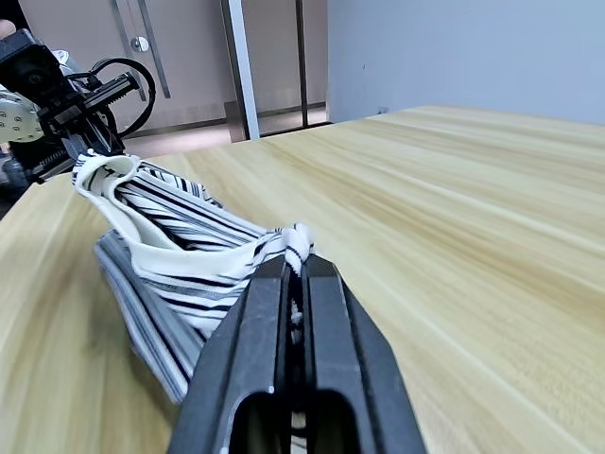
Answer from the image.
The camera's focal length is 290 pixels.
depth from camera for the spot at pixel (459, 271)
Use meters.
0.257 meters

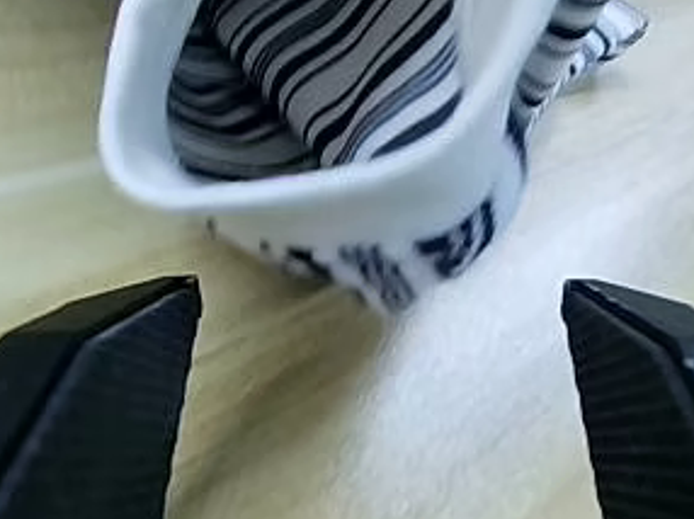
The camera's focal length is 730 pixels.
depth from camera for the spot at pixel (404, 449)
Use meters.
0.119 meters

